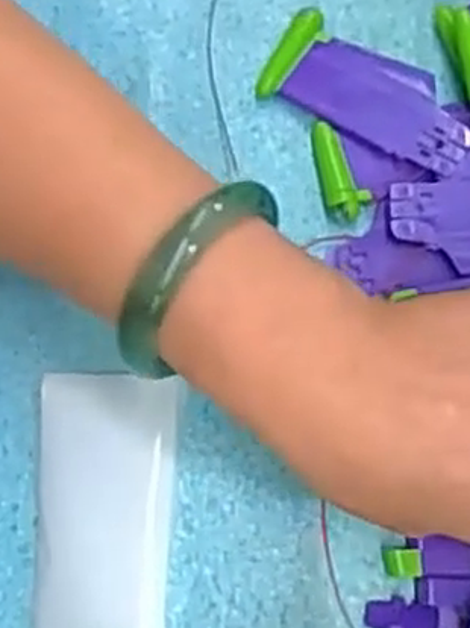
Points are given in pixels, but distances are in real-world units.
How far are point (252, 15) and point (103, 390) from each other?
6.77 inches

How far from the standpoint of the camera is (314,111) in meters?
0.442

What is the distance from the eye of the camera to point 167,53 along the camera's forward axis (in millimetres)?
450

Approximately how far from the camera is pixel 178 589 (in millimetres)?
400

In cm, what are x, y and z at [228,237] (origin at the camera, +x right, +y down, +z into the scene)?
(-0.2, -2.4, 33.1)

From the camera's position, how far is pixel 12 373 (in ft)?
1.364

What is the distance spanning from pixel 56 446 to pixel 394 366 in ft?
0.494

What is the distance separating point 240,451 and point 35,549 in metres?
0.086

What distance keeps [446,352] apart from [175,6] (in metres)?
0.211

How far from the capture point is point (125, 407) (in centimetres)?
41.0

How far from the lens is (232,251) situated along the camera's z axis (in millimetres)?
329

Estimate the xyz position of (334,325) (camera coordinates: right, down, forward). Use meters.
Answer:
(0.030, 0.003, 0.326)

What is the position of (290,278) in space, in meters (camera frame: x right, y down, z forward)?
(0.017, -0.011, 0.331)

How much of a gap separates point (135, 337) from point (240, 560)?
11.7 cm

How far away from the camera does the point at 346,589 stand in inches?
15.87

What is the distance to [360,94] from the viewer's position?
0.440 metres

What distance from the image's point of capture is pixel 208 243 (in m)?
0.329
